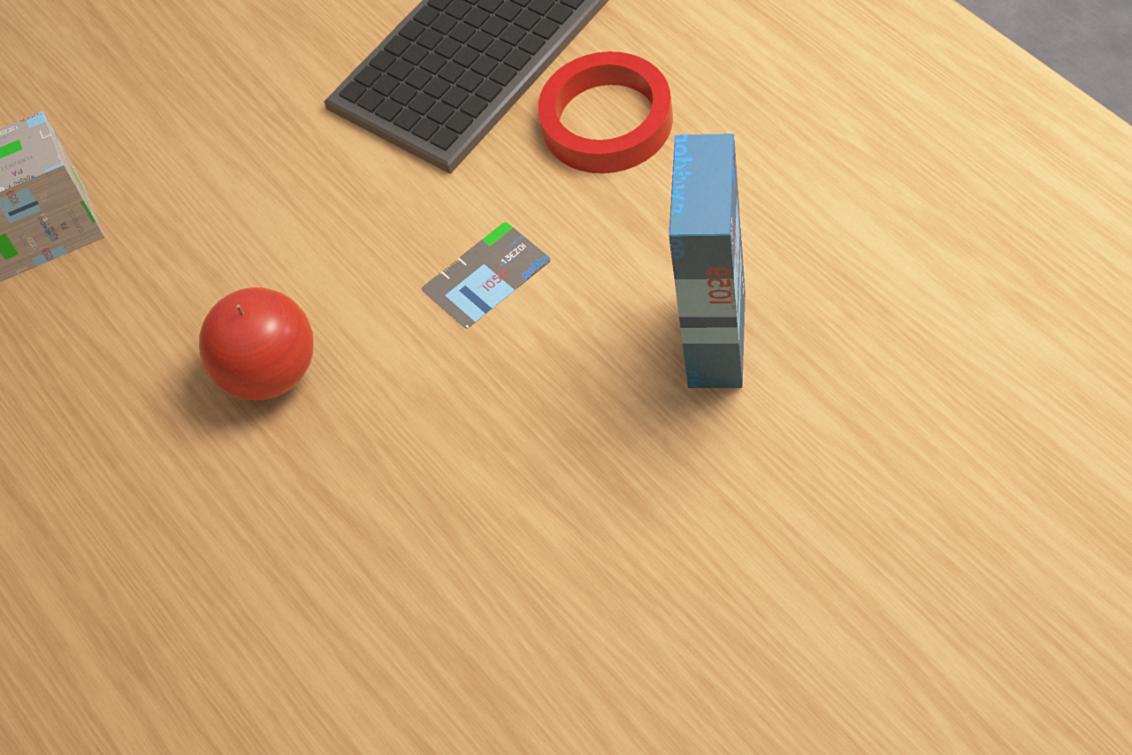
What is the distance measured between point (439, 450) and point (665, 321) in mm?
189

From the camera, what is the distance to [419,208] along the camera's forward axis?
1.392 meters

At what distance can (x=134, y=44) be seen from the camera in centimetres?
152.6

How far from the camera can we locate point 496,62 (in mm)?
1441

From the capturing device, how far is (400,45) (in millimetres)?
1464

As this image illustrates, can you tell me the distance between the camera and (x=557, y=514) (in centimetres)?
123.3

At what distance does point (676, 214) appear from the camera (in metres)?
1.132

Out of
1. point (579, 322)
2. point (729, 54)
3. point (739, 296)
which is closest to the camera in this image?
point (739, 296)

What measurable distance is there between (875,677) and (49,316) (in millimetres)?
681

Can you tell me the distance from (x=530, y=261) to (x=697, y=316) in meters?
0.197

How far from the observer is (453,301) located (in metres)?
1.340

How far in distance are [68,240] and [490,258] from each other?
0.333 metres

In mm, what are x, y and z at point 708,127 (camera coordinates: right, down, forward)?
(111, -194, 1400)

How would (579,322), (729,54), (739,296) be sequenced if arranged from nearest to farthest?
(739,296), (579,322), (729,54)

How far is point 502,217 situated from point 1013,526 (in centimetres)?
45.0

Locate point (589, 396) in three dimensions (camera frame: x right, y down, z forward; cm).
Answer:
(1.7, 1.4, 128.1)

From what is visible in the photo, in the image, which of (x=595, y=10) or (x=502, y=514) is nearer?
(x=502, y=514)

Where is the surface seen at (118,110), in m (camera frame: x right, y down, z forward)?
(-0.369, -0.221, 1.488)

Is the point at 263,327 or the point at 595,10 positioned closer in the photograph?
the point at 263,327

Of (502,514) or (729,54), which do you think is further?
(729,54)

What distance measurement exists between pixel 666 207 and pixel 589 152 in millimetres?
72

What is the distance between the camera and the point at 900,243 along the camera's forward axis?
131.9 centimetres

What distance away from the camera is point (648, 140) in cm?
137.4
